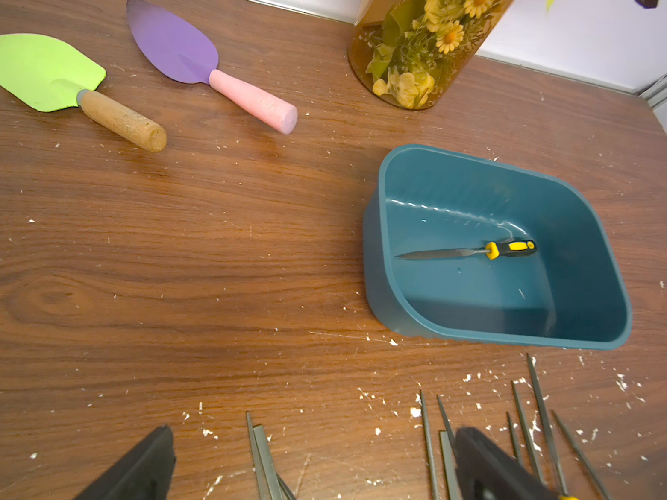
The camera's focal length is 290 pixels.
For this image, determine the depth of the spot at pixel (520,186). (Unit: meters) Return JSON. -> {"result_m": 0.318}
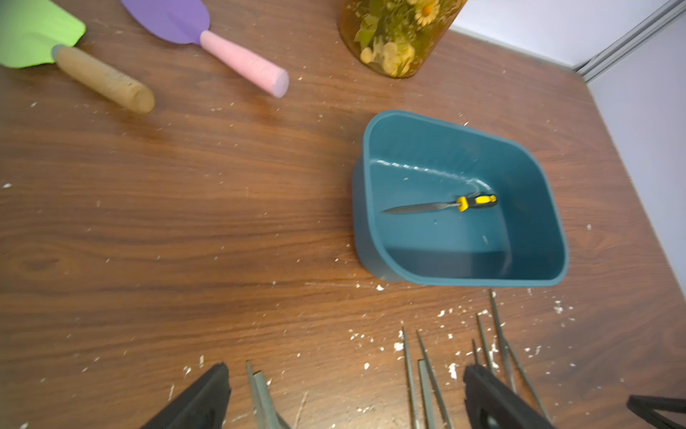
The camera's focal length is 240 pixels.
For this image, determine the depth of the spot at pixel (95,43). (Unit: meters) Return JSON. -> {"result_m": 0.232}
